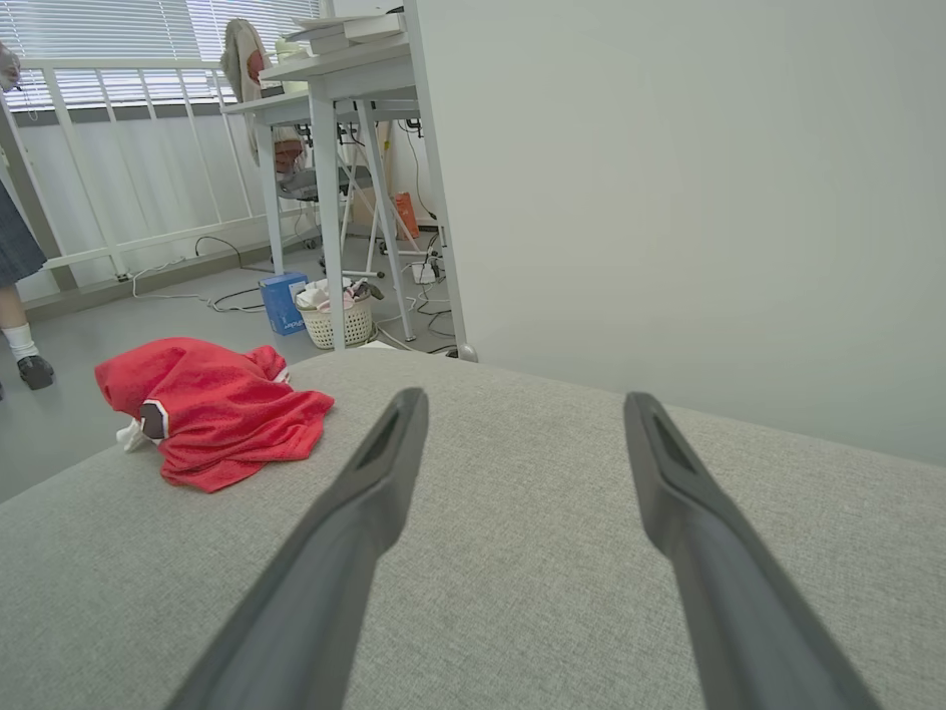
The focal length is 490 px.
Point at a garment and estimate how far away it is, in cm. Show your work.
Position in the image: (213, 411)
Edge pixels: (196, 339), (247, 478)
Size in pixels = sqrt((247 - 196)^2 + (478 - 339)^2) = 148 px
Actual size: about 11.9 cm
Distance from the camera = focal length * actual size / size in pixels = 490 * 11.9 / 148 = 39.4 cm
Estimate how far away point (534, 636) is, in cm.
23.3
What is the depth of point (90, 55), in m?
2.417
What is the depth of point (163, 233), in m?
2.779
